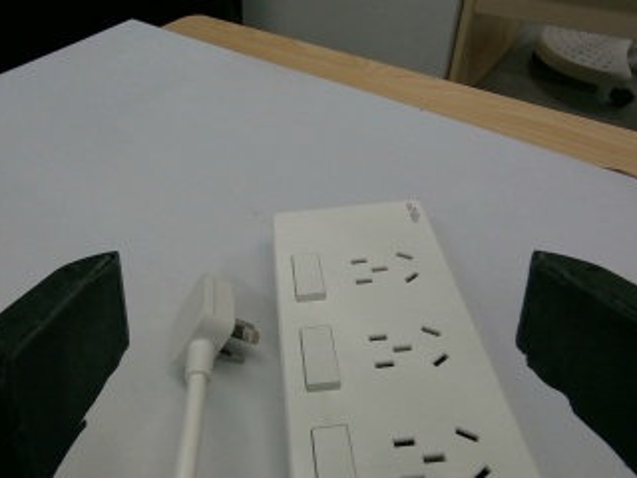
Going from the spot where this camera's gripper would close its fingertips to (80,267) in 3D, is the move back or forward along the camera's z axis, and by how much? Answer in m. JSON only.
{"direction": "back", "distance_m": 0.032}

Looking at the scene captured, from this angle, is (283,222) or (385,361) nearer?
(385,361)

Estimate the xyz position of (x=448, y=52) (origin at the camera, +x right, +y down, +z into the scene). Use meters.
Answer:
(0.400, -0.577, 1.370)

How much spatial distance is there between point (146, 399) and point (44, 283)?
140mm

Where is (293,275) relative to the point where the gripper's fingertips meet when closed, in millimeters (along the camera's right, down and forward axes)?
(-12, 12, 100)

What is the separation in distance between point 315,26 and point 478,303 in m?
1.54

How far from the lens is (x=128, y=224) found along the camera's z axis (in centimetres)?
27.5

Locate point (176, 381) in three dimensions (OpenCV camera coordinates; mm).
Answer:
(-68, 68, 200)

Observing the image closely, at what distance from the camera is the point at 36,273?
246 millimetres

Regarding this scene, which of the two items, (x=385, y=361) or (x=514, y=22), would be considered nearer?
(x=385, y=361)

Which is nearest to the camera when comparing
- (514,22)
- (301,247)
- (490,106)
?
(301,247)

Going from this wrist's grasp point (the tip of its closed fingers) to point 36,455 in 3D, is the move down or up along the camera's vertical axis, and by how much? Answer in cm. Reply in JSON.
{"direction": "down", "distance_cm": 2.6}

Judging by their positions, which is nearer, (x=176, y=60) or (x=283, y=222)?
(x=283, y=222)

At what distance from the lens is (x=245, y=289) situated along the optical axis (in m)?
0.24

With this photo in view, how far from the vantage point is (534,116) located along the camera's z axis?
390 mm

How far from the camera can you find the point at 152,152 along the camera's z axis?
0.33 meters

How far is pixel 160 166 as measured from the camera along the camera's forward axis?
31.9 centimetres

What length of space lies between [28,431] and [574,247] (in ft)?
0.90

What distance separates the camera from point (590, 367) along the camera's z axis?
8.0cm

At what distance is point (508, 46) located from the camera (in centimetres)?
174.5

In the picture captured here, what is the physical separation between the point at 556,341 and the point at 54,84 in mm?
493

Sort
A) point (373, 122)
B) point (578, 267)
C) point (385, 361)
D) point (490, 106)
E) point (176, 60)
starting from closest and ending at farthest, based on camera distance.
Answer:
point (578, 267) < point (385, 361) < point (373, 122) < point (490, 106) < point (176, 60)

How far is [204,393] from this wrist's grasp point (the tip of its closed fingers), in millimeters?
86

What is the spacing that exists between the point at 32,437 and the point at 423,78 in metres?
0.45

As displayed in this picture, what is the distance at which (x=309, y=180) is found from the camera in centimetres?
30.4

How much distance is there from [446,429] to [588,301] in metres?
0.10

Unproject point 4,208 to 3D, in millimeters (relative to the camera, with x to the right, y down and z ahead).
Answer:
(-223, -22, 289)
